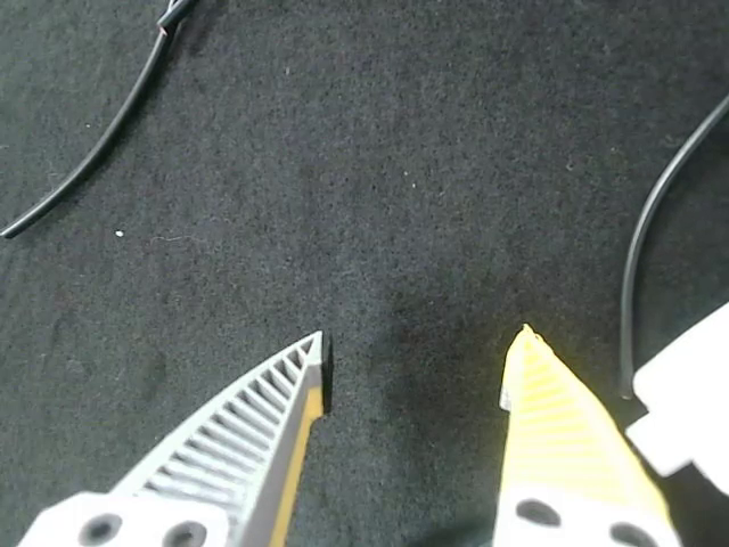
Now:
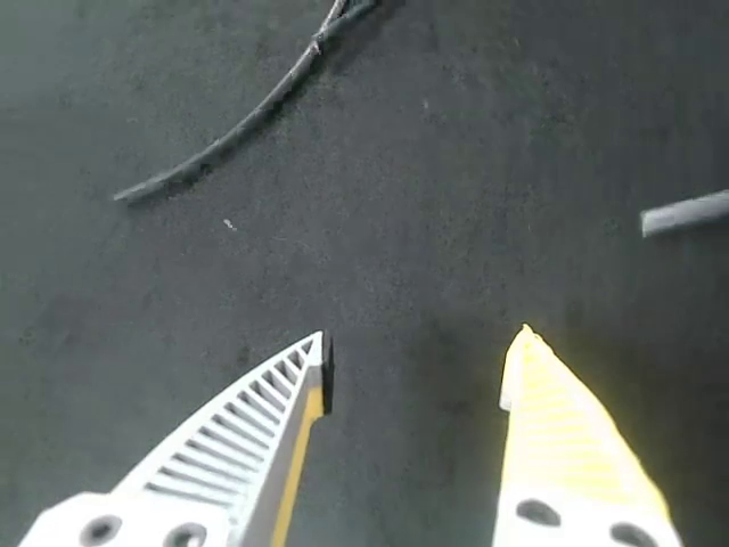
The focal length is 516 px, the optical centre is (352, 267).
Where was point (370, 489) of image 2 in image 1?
[303, 467]
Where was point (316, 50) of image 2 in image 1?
[166, 36]
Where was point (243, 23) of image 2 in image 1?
[92, 24]
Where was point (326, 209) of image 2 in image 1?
[209, 198]
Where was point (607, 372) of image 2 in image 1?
[502, 303]
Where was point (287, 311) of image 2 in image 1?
[193, 310]
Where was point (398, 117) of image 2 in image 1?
[260, 89]
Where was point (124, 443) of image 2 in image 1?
[66, 474]
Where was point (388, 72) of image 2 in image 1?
[242, 43]
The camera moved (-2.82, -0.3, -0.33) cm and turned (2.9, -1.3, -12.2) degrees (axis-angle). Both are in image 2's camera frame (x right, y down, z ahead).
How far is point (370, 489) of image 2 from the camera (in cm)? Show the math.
In image 1: (303, 467)
Lens distortion: small
Without the rotation = (303, 467) rotated by (-2.9, 1.3, 12.2) degrees = (269, 483)
Parallax in x = 269 - 370 = -101 px
Pixels from centre = 269 - 352 = -83 px
Depth = (focal length * move right - pixels from centre * move ahead) / parallax = (516 * (-2.82) - (-83) * (-0.33)) / (-101) = (-1455.12 - 27.39) / (-101) = -1482.51 / (-101) = 14.7 cm
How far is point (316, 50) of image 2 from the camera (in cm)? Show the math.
In image 1: (166, 36)
Lens distortion: small
Without the rotation = (166, 36) rotated by (-2.9, 1.3, 12.2) degrees = (232, 36)
Parallax in x = 232 - 316 = -84 px
Pixels from centre = 232 - 352 = -120 px
Depth = (focal length * move right - pixels from centre * move ahead) / parallax = (516 * (-2.82) - (-120) * (-0.33)) / (-84) = (-1455.12 - 39.6) / (-84) = -1494.72 / (-84) = 17.8 cm
